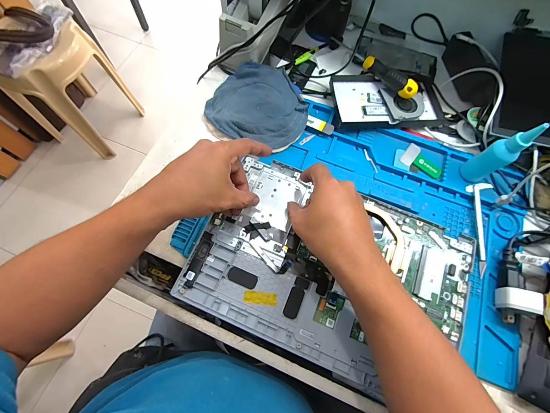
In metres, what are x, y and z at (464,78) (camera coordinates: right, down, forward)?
(0.335, -0.226, 0.475)

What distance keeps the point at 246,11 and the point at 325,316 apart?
1.636 ft

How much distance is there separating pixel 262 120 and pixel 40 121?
1228 mm

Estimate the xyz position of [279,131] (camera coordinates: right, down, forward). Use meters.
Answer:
(0.007, -0.121, 0.437)

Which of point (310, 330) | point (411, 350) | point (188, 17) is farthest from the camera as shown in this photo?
point (188, 17)

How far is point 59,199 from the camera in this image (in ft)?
4.089

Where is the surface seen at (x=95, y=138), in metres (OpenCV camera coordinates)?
(-0.765, -0.287, 1.144)

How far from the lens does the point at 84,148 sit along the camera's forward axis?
4.201 ft

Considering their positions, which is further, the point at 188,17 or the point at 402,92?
the point at 188,17

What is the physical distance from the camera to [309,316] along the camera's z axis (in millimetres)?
345

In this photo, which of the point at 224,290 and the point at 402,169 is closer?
the point at 224,290

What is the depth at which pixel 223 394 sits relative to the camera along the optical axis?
294mm

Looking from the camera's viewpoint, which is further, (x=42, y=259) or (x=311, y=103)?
(x=311, y=103)

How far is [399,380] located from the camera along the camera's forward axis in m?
0.247

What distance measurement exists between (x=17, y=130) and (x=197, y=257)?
131.7 centimetres

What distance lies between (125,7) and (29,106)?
998 millimetres

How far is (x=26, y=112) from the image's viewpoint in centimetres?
108.1

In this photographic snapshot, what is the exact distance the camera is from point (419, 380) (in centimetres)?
23.9

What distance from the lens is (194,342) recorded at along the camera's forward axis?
511 millimetres

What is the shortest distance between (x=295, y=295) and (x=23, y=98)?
1301 millimetres

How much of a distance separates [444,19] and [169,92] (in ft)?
4.425

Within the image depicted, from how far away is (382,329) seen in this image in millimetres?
256

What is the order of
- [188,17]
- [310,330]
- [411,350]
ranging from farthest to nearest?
[188,17] → [310,330] → [411,350]
